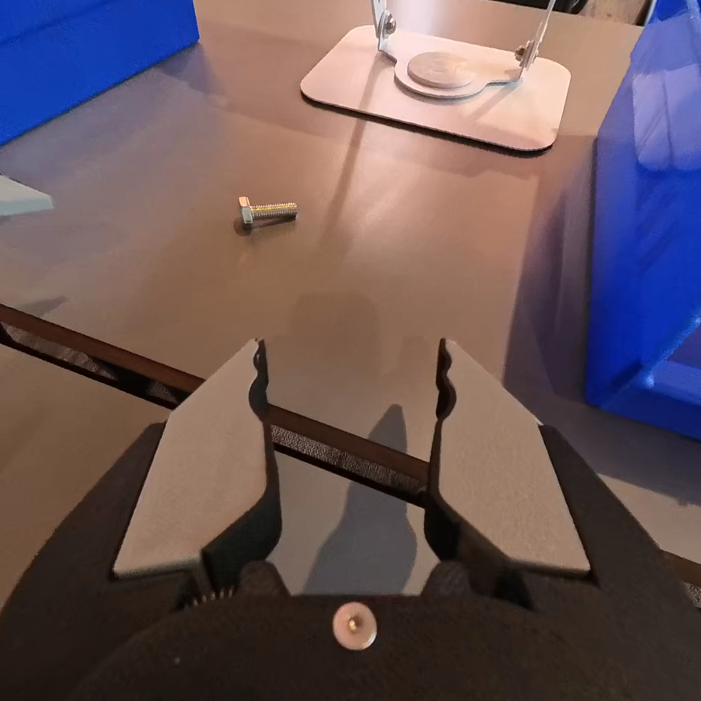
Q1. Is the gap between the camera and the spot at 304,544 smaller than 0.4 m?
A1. yes

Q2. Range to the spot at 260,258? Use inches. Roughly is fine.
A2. Roughly 9 in.

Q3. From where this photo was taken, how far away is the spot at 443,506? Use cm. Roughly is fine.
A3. I'd estimate 7 cm.

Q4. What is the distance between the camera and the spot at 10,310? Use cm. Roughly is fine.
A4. Depth: 21 cm.

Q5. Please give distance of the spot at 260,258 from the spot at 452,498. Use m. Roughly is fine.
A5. It's about 0.20 m.

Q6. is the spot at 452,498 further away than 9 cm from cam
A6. no

